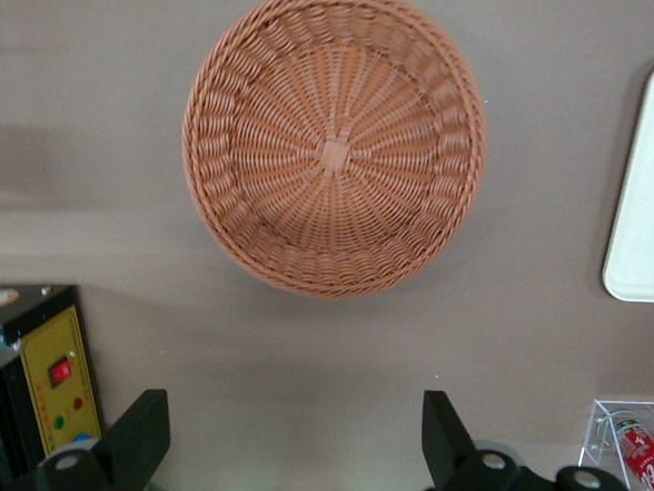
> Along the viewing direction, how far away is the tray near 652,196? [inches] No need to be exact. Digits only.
18
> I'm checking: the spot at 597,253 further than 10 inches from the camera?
yes
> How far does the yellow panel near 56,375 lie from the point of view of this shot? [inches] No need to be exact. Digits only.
19
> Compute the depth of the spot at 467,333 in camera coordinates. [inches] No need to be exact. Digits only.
21
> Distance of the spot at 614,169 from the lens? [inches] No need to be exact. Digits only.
18
